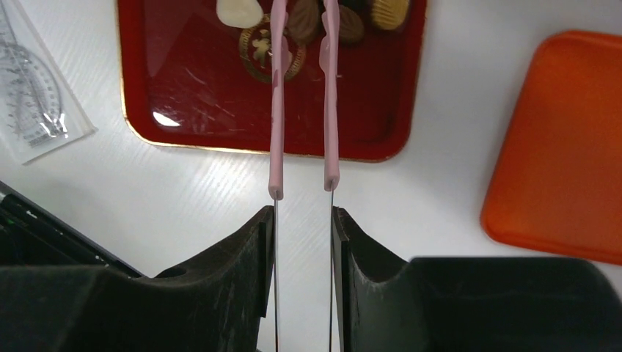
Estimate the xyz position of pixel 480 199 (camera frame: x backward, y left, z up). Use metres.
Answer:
(-0.295, -0.152, -0.024)

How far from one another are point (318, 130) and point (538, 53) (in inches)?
7.55

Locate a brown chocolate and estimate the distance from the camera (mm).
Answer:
(302, 18), 245 mm

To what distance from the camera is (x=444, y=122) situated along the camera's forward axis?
0.912 feet

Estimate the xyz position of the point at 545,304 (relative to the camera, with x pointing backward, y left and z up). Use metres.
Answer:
(-0.031, -0.023, -0.013)

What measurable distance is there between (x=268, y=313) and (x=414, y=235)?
0.171 metres

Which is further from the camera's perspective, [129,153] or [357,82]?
[129,153]

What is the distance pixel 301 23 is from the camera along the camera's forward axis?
0.806 ft

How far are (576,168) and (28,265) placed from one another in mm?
528

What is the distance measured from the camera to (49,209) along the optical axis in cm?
31.0

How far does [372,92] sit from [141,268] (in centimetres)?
28.6

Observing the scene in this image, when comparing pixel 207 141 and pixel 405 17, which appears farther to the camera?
pixel 207 141

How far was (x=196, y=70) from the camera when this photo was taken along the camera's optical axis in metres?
0.271

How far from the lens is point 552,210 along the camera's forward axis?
295 mm

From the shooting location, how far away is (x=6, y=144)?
0.959 feet

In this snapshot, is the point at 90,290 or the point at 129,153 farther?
the point at 129,153

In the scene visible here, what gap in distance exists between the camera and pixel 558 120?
0.897 feet

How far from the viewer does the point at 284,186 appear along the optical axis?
29.7 centimetres
